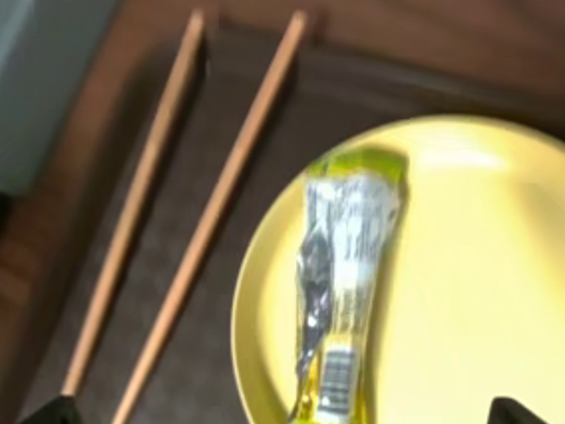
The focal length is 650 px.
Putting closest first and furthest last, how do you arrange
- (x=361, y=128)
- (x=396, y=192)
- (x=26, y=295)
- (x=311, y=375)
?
(x=311, y=375) → (x=396, y=192) → (x=361, y=128) → (x=26, y=295)

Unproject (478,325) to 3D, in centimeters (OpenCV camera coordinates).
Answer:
(8.6, 5.0, 28.4)

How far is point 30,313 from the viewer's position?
34.2 centimetres

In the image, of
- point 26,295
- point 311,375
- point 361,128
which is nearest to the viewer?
point 311,375

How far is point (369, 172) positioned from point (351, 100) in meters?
0.054

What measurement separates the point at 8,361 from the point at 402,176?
22.6 cm

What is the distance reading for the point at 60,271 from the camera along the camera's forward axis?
343 millimetres

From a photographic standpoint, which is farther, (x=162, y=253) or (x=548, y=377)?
(x=162, y=253)

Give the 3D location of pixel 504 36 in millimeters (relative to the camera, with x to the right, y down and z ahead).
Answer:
(110, -87, 323)

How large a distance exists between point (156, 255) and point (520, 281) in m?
0.176

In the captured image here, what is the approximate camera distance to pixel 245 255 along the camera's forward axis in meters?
0.301

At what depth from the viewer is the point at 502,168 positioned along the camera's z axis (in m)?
0.293

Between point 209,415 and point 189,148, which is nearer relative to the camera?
point 209,415

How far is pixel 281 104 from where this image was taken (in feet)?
1.099

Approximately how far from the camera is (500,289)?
28.5 centimetres

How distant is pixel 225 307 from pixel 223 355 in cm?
2.3

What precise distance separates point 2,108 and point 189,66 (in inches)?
3.89

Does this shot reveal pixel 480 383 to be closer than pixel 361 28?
Yes

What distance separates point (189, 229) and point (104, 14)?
0.475 ft

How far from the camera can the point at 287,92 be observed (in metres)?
0.336

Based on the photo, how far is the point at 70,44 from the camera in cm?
36.1

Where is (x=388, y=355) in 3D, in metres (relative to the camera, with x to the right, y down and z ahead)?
(0.048, 0.064, 0.290)

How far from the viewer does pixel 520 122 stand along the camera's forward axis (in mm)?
308
